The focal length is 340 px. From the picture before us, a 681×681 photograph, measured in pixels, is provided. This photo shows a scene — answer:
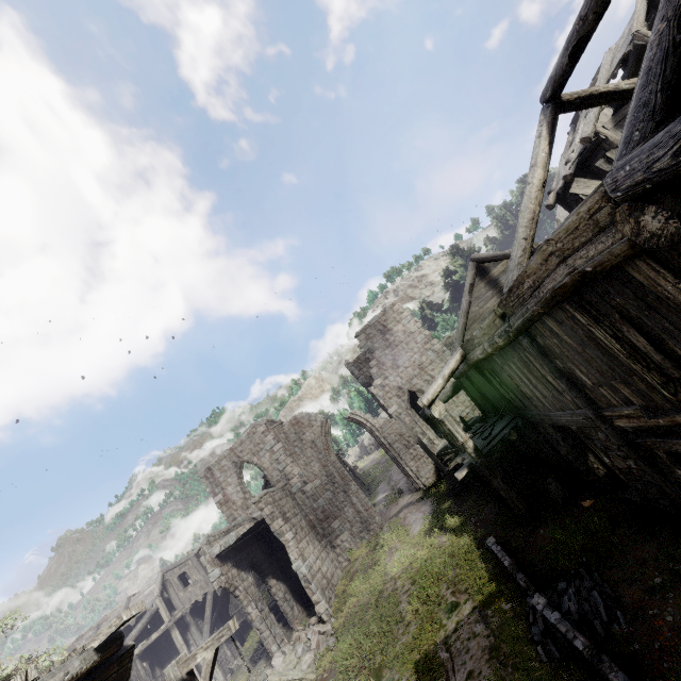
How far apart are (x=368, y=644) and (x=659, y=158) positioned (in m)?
14.8

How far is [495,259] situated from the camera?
16.6 metres

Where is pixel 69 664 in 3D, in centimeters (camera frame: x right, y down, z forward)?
(-344, 411, 432)

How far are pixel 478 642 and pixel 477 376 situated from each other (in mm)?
7793

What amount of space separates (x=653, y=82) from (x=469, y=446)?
33.7ft

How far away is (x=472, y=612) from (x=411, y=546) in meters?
7.15

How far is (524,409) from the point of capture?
35.9ft

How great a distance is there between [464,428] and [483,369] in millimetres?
9910

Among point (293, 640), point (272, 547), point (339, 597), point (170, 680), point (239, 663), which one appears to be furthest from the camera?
point (239, 663)

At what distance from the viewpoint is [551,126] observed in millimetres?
8422

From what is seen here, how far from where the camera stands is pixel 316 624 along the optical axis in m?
16.4

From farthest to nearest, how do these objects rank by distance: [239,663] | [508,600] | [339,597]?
[239,663] > [339,597] > [508,600]

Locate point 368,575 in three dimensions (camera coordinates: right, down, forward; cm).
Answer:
(139, 1161, 1684)

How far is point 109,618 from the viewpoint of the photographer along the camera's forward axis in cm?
2319

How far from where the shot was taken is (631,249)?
3744 millimetres

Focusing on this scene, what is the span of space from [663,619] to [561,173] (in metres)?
22.1

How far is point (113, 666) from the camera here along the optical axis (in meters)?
4.95

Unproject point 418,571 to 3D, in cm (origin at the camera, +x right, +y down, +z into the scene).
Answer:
(309, 914, 1345)

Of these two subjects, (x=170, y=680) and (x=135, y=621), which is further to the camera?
(x=135, y=621)

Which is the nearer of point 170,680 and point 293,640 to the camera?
point 170,680

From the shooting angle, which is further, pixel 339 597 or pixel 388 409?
pixel 388 409

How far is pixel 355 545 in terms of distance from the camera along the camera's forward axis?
21359 millimetres

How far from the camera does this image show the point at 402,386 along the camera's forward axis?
23922mm
